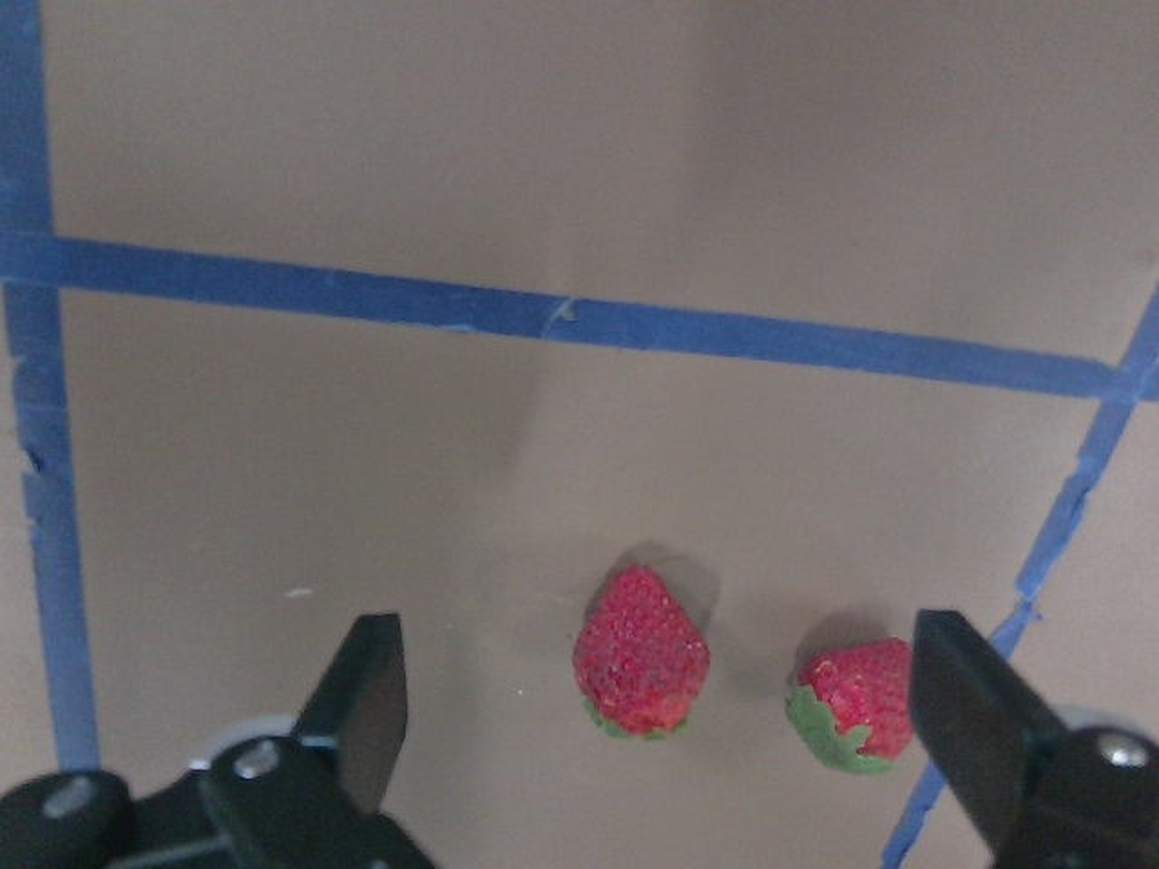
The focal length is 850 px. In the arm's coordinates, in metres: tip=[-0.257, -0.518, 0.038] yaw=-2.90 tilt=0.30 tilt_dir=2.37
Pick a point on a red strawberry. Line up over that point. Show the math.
Red strawberry: at (641, 652)
Going straight down, the gripper lands at: (615, 516)
Error right in the image ≈ 0.002 m
Error up in the image ≈ -0.022 m
Image right, in the arm's axes = (cos(yaw), sin(yaw)) = (cos(-2.90), sin(-2.90)) = (-0.971, -0.239)
Image up, in the arm's axes = (-sin(yaw), cos(yaw)) = (0.239, -0.971)
Move = error right × image right + error up × image up = 0.002 × (-0.971, -0.239) + (-0.022) × (0.239, -0.971) = (-0.007, 0.021) m
New position = tip + move = (-0.257, -0.518) + (-0.007, 0.021) = (-0.264, -0.497) m
Distance to move = √((-0.007)² + 0.021²) = 0.022 m
Lined up before moving (within 0.02 m)? 0.022 ≥ 0.02, so no
